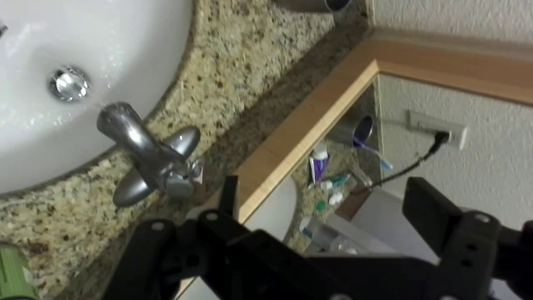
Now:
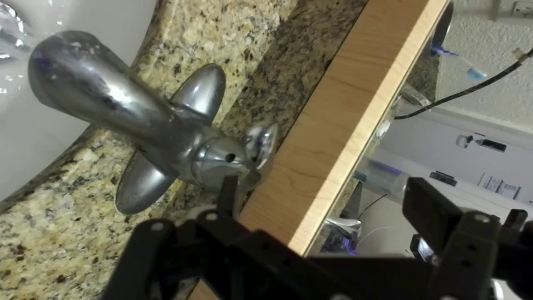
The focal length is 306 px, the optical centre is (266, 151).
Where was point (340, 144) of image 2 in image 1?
[256, 186]
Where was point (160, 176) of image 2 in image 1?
[145, 186]
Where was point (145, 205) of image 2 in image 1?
[130, 203]
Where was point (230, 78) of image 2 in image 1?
[203, 136]
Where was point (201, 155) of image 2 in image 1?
[171, 174]
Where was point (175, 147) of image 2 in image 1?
[157, 167]
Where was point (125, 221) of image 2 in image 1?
[115, 211]
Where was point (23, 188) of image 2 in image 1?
[65, 174]
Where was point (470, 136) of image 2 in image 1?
hidden
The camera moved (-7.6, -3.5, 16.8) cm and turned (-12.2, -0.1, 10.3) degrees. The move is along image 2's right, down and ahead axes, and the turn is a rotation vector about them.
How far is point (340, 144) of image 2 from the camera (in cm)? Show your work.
In image 1: (256, 186)
Lens distortion: small
Corrected for the turn = (256, 186) rotated by (12.2, 0.1, -10.3) degrees = (257, 122)
Parallax in x = 257 - 340 = -83 px
Pixels from centre = 257 - 266 = -9 px
Depth = (focal length × move right - pixels from centre × move ahead) / parallax = (306 × (-7.6) - (-9) × 16.8) / (-83) = (-2325.6 - (-151.2)) / (-83) = -2174.4 / (-83) = 26.2 cm
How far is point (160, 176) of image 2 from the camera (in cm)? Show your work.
In image 1: (145, 186)
Lens distortion: small
Corrected for the turn = (145, 186) rotated by (12.2, 0.1, -10.3) degrees = (149, 142)
Parallax in y = 142 - 176 = -34 px
Pixels from centre = 142 - 151 = -9 px
Depth = (focal length × move down - pixels from centre × move ahead) / parallax = (306 × (-3.5) - (-9) × 16.8) / (-34) = (-1071 - (-151.2)) / (-34) = -919.8 / (-34) = 27.1 cm
